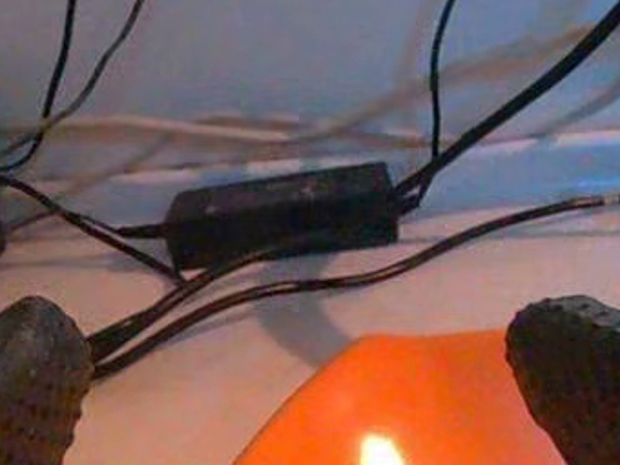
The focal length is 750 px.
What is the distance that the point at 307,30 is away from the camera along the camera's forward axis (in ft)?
1.36

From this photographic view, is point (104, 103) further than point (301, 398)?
Yes

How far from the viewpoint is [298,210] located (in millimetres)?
410

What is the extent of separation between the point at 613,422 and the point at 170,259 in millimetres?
367

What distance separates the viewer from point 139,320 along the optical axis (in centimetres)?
35.0

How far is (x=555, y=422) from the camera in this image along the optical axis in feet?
0.32

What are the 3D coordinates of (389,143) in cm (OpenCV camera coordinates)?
(4.4, -5.0, 43.1)

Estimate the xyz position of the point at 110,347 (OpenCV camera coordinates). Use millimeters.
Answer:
(-93, 54, 336)

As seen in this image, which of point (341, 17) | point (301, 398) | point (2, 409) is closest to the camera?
point (2, 409)

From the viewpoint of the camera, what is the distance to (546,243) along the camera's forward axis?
40.0 centimetres

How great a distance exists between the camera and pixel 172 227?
417 millimetres

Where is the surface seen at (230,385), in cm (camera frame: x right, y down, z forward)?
(-3.4, 6.6, 31.2)

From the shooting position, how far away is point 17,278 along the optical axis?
0.44 m

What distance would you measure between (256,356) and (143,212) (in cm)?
17.9

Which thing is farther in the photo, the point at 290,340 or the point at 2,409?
the point at 290,340

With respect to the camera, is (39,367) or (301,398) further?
(301,398)

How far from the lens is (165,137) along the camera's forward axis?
18.05 inches

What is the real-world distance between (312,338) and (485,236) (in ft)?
0.43

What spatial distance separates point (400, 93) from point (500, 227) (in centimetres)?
9.2

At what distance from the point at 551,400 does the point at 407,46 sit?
13.10 inches

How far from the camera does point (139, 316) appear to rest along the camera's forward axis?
13.85 inches

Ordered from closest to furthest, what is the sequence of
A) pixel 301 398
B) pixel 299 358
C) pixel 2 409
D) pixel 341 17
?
pixel 2 409 → pixel 301 398 → pixel 299 358 → pixel 341 17

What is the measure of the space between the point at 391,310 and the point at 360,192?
81 millimetres
